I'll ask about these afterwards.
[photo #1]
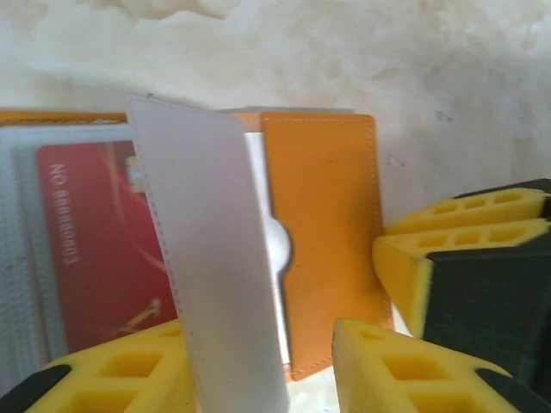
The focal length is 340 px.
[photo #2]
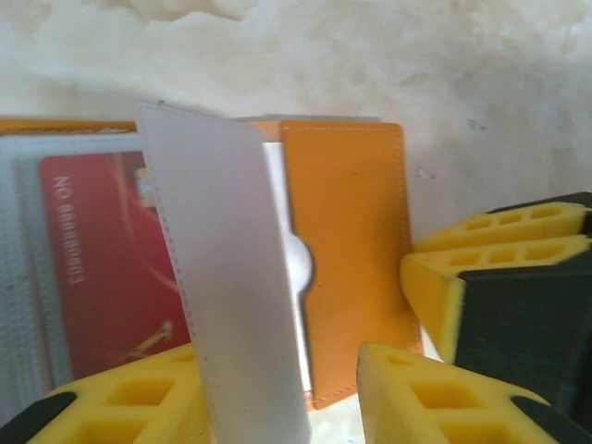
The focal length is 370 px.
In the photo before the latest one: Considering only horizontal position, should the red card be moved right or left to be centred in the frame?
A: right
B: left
A
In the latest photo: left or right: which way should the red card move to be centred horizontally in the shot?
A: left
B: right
B
